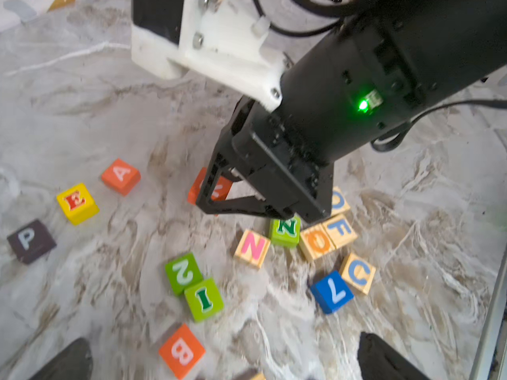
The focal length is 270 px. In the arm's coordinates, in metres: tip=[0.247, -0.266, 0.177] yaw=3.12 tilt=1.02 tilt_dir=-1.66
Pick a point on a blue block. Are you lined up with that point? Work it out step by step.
Blue block: at (331, 290)
Spot straight below the gripper: (207, 363)
Gap right in the image: about 0.119 m
Gap up in the image: about 0.058 m
Image right, in the arm's axes = (cos(yaw), sin(yaw)) = (cos(3.12), sin(3.12)) = (-1.000, 0.022)
Image up, in the arm's axes = (-sin(yaw), cos(yaw)) = (-0.022, -1.000)
Move = gap right * image right + gap up * image up = 0.119 * (-1.000, 0.022) + 0.058 * (-0.022, -1.000) = (-0.120, -0.055) m
Target = tip + move = (0.247, -0.266) + (-0.120, -0.055) = (0.127, -0.321) m
Length of the move = sqrt((-0.120)^2 + (-0.055)^2) = 0.132 m
Lined up (within 0.02 m)? 0.132 >= 0.02, so no
